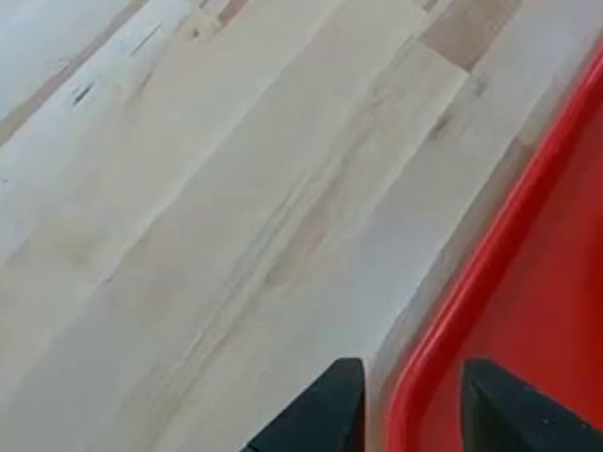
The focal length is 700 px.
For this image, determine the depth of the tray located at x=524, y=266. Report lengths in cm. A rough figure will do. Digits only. 39
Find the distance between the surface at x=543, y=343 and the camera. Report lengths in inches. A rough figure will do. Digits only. 15
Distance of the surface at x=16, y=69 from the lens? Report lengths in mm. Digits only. 400
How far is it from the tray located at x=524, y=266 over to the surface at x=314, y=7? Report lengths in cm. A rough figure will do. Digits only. 20
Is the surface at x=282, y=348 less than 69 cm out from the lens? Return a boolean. True
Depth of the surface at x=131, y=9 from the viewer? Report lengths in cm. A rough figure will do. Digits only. 42
